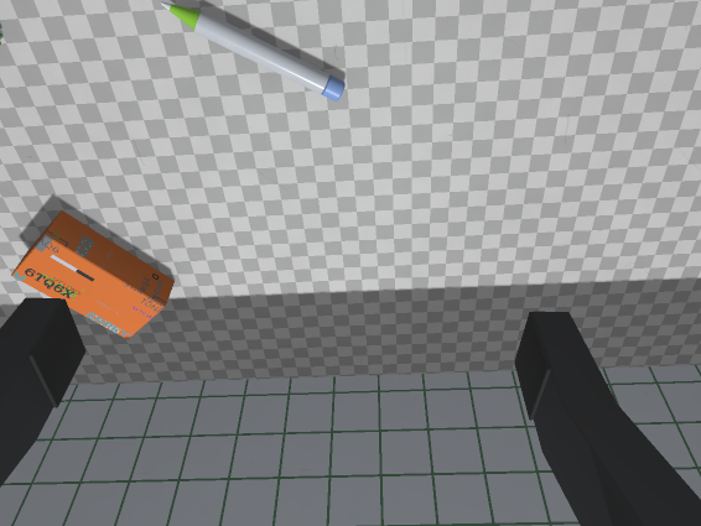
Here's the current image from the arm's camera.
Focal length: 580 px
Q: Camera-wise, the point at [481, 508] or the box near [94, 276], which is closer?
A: Comparing the point at [481, 508] with the box near [94, 276], the nearer to the camera is the box near [94, 276].
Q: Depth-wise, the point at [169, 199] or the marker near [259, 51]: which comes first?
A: In this photo, of the point at [169, 199] and the marker near [259, 51], the one closer to the camera is the marker near [259, 51].
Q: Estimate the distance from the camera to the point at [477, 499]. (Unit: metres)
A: The camera sees the point at [477, 499] at a depth of 0.568 meters.
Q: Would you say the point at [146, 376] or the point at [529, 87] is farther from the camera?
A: Between the point at [146, 376] and the point at [529, 87], the object deeper in the scene is the point at [146, 376].
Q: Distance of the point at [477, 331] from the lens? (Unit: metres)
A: The point at [477, 331] lies at roughly 0.490 meters from the camera.
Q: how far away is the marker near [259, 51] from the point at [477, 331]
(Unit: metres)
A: The actual distance between the point at [477, 331] and the marker near [259, 51] is close to 0.289 meters.
